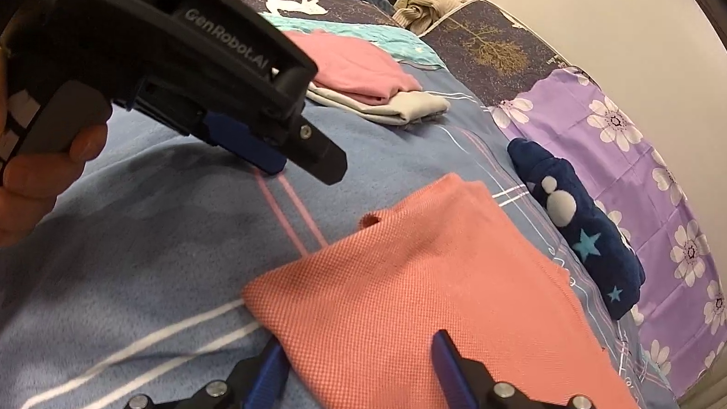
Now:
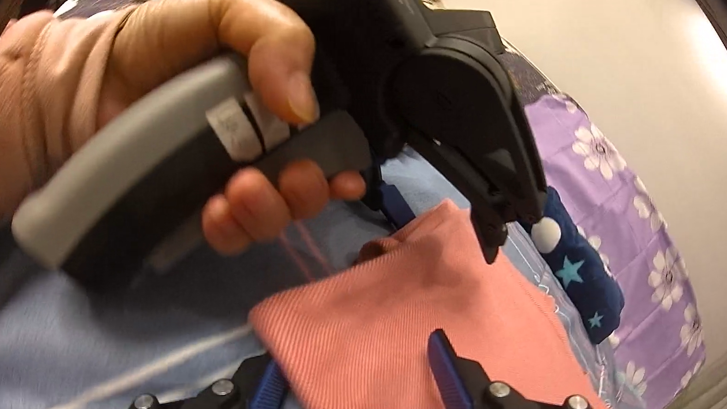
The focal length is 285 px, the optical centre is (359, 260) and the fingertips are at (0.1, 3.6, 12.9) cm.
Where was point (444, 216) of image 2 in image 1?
[448, 190]
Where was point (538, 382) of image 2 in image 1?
[553, 359]
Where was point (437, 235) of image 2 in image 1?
[441, 209]
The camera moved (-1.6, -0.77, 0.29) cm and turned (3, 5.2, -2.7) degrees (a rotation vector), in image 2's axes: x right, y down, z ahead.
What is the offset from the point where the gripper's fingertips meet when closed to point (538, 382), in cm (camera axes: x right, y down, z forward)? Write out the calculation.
Match in image 1: (553, 359)
Lens distortion: too large to triangulate
Depth ≈ 17.3 cm
Right of the camera ≈ 13.9 cm
Down from the camera ≈ 9.5 cm
Offset = (right, down, depth) - fingertips = (13.9, 9.5, 17.3) - (0.1, 3.6, 12.9) = (13.8, 5.9, 4.4) cm
Is that point where the fingertips would close? no
